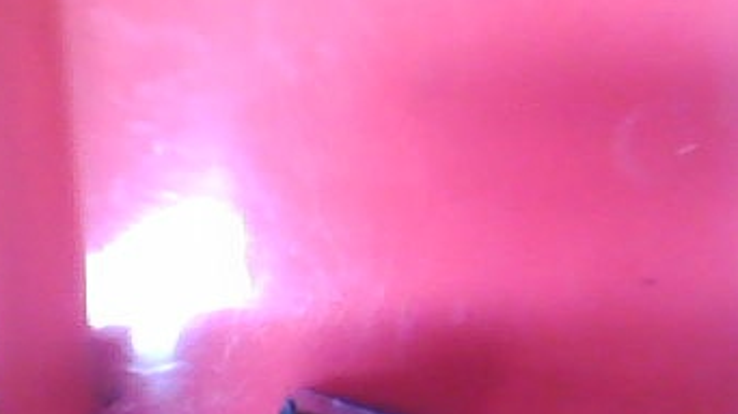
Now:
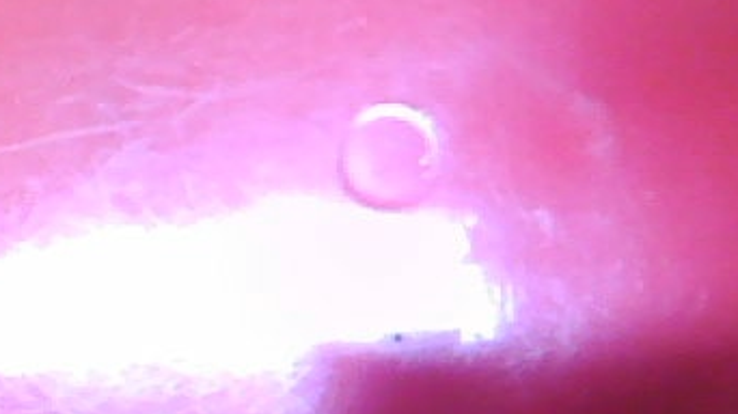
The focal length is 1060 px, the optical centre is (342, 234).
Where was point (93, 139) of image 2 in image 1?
[412, 101]
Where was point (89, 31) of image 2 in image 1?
[418, 13]
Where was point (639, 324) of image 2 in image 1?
out of view
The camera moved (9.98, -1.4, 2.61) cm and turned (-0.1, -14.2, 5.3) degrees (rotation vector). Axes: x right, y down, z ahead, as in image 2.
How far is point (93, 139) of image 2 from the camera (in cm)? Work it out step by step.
Same point in image 1: (412, 101)
Lens distortion: small
Without the rotation = (412, 101) rotated by (0.1, 14.2, -5.3) degrees = (672, 74)
Shift in x = 672 - 93 = 579 px
Pixels from centre = 672 - 342 = 330 px
Depth = (focal length · move right - pixels from centre · move ahead) / shift = (1060 · 9.98 - 330 · 2.61) / 579 = (10578.8 - 861.3) / 579 = 9717.5 / 579 = 16.8 cm
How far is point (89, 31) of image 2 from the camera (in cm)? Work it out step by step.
Same point in image 1: (418, 13)
Lens distortion: small
Without the rotation = (418, 13) rotated by (0.1, 14.2, -5.3) degrees = (670, -19)
Shift in x = 670 - 89 = 581 px
Pixels from centre = 670 - 342 = 328 px
Depth = (focal length · move right - pixels from centre · move ahead) / shift = (1060 · 9.98 - 328 · 2.61) / 581 = (10578.8 - 856.08) / 581 = 9722.72 / 581 = 16.7 cm
